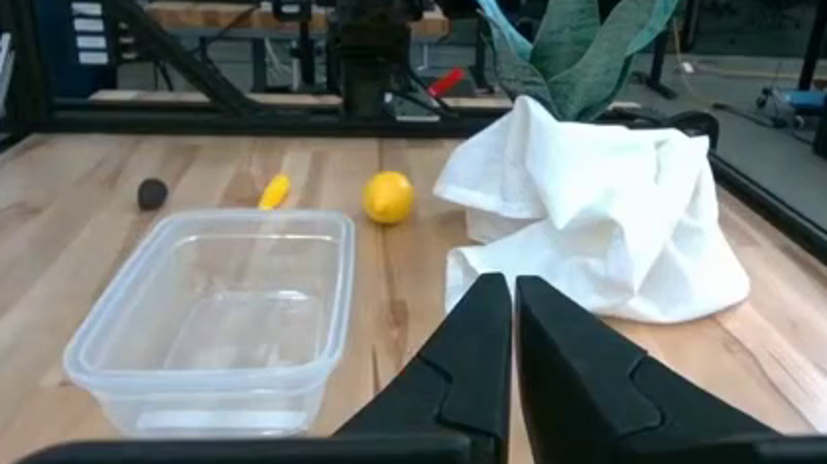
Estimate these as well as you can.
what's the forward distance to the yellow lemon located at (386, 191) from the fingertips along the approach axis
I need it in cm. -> 38.5 centimetres.
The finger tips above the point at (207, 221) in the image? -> No.
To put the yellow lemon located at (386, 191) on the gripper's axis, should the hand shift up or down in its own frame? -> Down.
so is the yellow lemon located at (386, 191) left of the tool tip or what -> Yes.
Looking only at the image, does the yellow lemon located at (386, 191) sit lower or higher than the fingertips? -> Higher.
